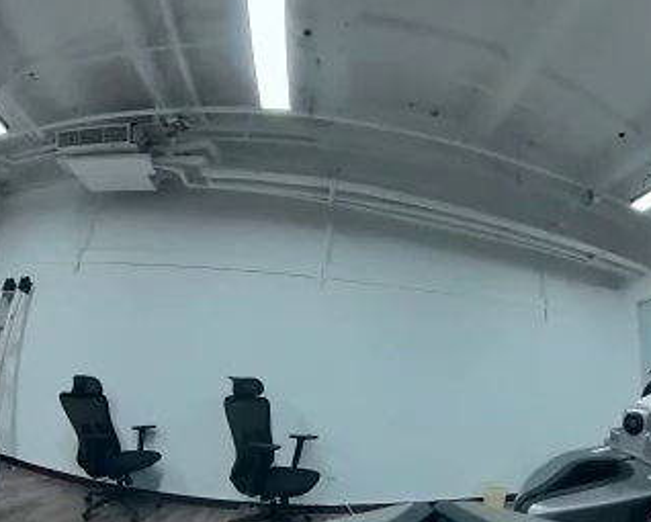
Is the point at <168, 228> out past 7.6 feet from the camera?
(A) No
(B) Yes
(B) Yes
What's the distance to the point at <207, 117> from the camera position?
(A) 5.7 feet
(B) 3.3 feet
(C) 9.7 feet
(C) 9.7 feet
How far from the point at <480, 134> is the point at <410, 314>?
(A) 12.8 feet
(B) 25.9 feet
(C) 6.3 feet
(C) 6.3 feet
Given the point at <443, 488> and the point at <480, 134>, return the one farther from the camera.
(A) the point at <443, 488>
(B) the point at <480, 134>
(B) the point at <480, 134>
